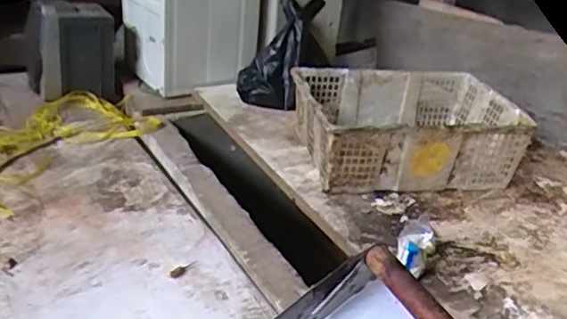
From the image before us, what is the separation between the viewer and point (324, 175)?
4.010 ft

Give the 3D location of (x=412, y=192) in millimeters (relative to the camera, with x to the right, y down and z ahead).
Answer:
(276, 70, 1257)

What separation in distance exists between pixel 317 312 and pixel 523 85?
137.1 centimetres

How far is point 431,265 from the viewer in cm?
101.7

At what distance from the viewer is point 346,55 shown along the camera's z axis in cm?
234.7

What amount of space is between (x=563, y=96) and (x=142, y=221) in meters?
1.14

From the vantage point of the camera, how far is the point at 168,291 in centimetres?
94.1

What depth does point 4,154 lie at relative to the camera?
51.89 inches

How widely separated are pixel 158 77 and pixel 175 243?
968 mm

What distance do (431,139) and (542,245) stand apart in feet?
0.96

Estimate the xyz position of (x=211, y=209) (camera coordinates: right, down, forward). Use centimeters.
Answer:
(-14.7, 10.3, 120.4)

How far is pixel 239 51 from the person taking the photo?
5.669ft

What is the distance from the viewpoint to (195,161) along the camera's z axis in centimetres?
140.3

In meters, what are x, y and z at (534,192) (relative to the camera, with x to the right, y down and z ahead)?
(0.561, 0.073, 1.312)

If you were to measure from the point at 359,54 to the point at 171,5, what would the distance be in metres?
0.98

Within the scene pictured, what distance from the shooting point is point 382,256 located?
0.49 meters

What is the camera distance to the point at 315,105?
123.6cm

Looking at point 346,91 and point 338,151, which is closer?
point 338,151

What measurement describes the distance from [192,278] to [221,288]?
5.3 cm

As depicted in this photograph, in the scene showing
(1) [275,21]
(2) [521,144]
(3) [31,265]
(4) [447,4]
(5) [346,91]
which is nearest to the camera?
(3) [31,265]

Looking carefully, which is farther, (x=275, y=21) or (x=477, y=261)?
(x=275, y=21)

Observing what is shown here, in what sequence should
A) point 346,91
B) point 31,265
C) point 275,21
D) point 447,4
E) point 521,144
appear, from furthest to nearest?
1. point 447,4
2. point 275,21
3. point 346,91
4. point 521,144
5. point 31,265

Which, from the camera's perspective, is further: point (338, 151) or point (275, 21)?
point (275, 21)
